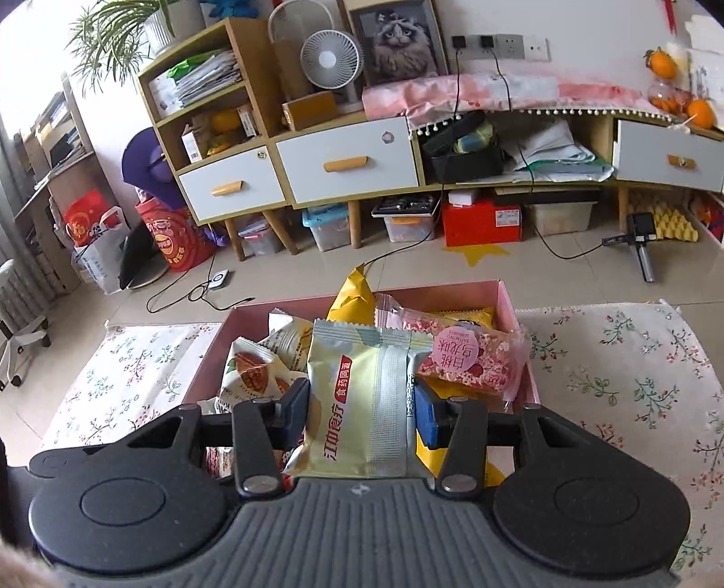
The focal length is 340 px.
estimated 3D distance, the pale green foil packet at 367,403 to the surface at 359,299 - 128 millimetres
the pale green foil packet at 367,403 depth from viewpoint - 123 millimetres
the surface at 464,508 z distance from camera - 49 millimetres
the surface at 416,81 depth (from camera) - 745 millimetres
